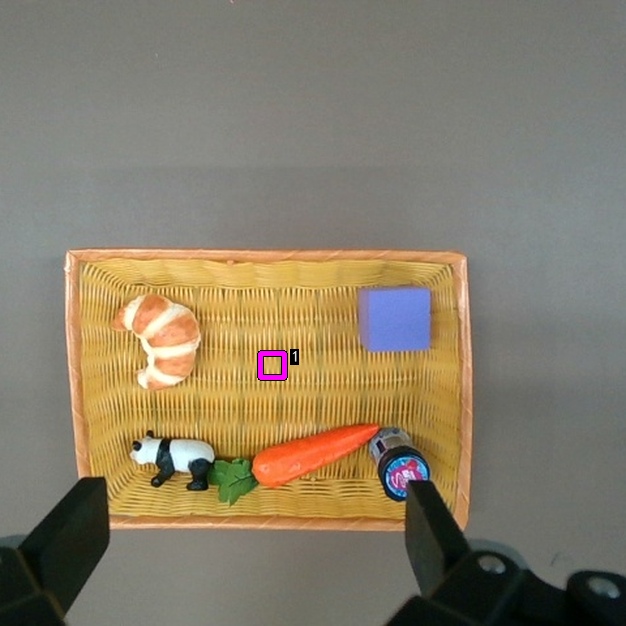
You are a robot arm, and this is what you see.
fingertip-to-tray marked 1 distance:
15.6 in
